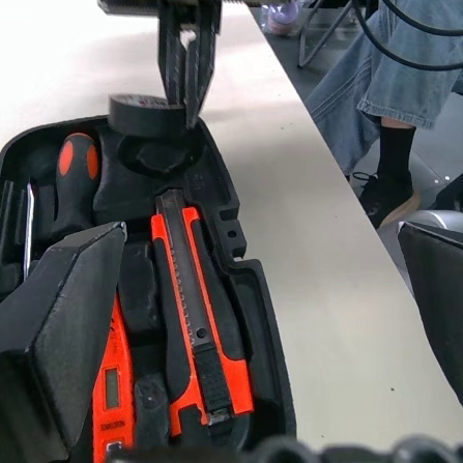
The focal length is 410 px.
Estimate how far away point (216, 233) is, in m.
0.23
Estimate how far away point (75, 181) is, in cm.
25.3
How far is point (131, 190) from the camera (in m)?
0.25
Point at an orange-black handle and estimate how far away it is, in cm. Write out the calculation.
Position in the image: (79, 173)
Edge pixels: (56, 185), (98, 187)
Apparent span = √((98 - 56)² + (187 - 185)²) = 42 px
Actual span ≈ 2.5 cm
Depth = focal length × actual span / apparent span = 410 × 2.5 / 42 = 24.4 cm
